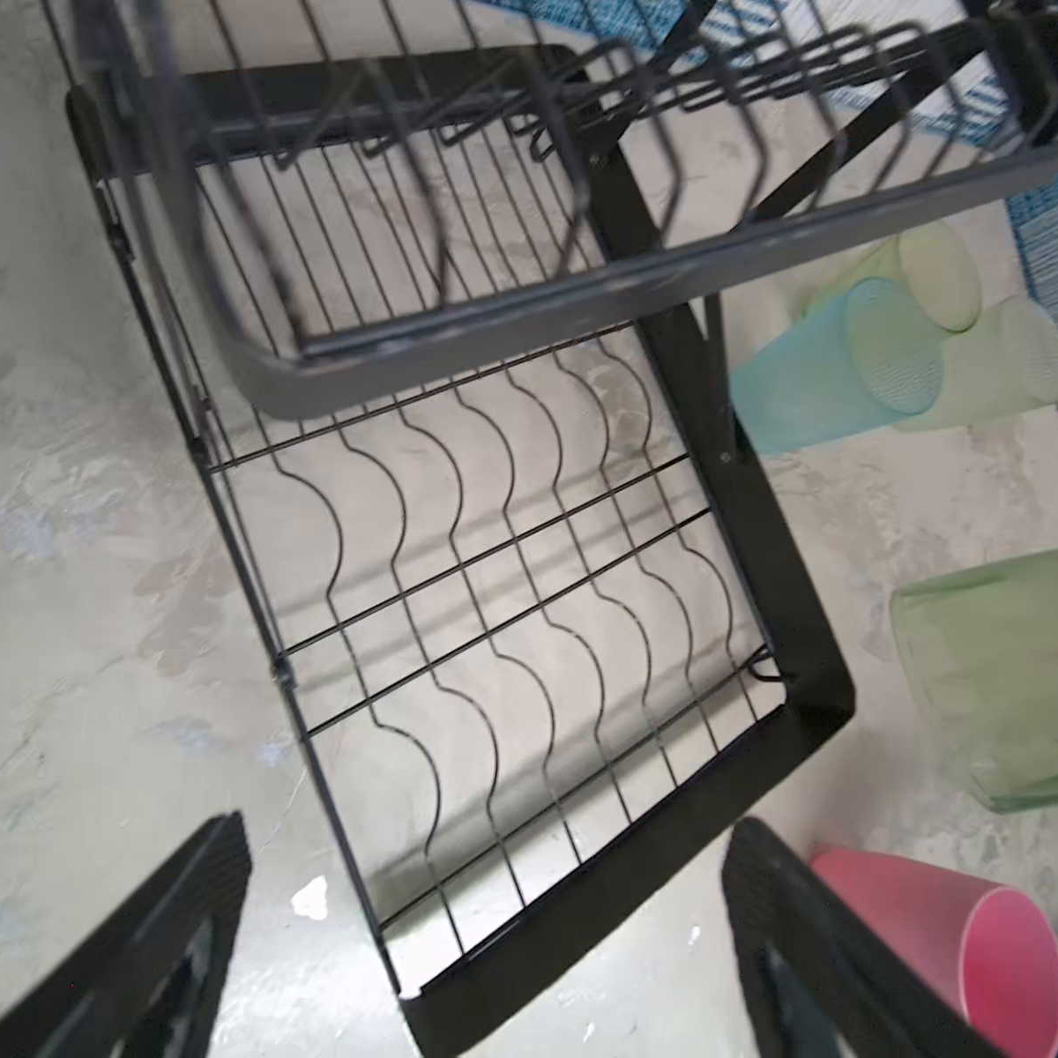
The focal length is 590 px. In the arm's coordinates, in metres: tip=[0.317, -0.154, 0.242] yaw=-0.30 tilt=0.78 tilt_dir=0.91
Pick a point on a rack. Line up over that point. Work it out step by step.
Rack: pixel (556, 751)
Spot straight below the gripper: (330, 731)
Error right in the picture ≈ 0.121 m
Error up in the picture ≈ -0.014 m
Picture right, in the arm's axes = (cos(yaw), sin(yaw)) = (cos(-0.30), sin(-0.30)) = (0.955, -0.296)
Picture up, in the arm's axes = (-sin(yaw), cos(yaw)) = (0.296, 0.955)
Move = error right × picture right + error up × picture up = 0.121 × (0.955, -0.296) + (-0.014) × (0.296, 0.955) = (0.111, -0.049) m
Target = tip + move = (0.317, -0.154) + (0.111, -0.049) = (0.428, -0.203) m
Length of the move = √(0.111² + (-0.049)²) = 0.121 m
Lined up already (within 0.02 m)? 0.121 ≥ 0.02, so no
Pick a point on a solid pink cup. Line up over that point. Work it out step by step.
Solid pink cup: pixel (962, 927)
Spot straight below the gripper: (330, 731)
Error right in the picture ≈ 0.300 m
Error up in the picture ≈ -0.088 m
Picture right, in the arm's axes = (cos(yaw), sin(yaw)) = (cos(-0.30), sin(-0.30)) = (0.955, -0.296)
Picture up, in the arm's axes = (-sin(yaw), cos(yaw)) = (0.296, 0.955)
Move = error right × picture right + error up × picture up = 0.300 × (0.955, -0.296) + (-0.088) × (0.296, 0.955) = (0.260, -0.173) m
Target = tip + move = (0.317, -0.154) + (0.260, -0.173) = (0.577, -0.327) m
Length of the move = √(0.260² + (-0.173)²) = 0.312 m
Lined up already (within 0.02 m)? 0.312 ≥ 0.02, so no
